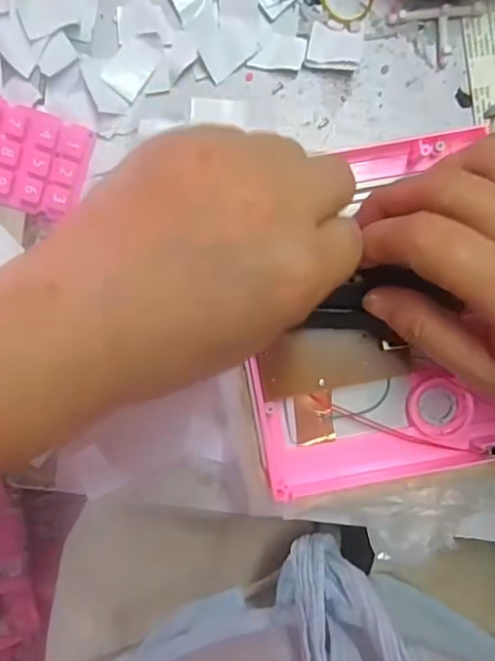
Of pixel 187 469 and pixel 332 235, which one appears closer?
pixel 332 235

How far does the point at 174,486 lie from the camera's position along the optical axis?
314 millimetres

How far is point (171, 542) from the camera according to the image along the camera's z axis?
361 mm

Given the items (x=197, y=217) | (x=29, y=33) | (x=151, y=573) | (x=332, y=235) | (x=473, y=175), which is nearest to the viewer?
(x=197, y=217)

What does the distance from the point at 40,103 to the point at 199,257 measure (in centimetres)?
19.0

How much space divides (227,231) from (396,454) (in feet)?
0.573

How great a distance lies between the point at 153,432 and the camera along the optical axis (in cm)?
31.4

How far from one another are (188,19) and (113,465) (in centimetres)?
24.5

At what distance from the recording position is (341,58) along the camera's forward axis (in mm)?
309

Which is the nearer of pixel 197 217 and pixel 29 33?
pixel 197 217

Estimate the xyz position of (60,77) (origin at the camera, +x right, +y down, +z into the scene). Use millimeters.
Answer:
(-98, -131, 296)

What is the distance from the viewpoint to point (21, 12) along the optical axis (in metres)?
0.289

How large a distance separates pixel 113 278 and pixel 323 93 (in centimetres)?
20.3

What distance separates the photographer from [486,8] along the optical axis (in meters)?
0.313

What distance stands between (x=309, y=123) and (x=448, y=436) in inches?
7.20

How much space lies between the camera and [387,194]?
229 millimetres

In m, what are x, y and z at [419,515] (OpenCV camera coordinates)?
(0.088, 0.095, 0.287)

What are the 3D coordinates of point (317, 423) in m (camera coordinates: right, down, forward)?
(0.036, 0.047, 0.284)

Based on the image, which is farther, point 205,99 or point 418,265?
point 205,99

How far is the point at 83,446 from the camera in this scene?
1.009ft

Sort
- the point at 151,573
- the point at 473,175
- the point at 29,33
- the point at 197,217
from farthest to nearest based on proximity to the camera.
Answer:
1. the point at 151,573
2. the point at 29,33
3. the point at 473,175
4. the point at 197,217

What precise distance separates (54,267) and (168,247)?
3.7 cm

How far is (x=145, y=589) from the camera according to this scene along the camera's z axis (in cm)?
35.7
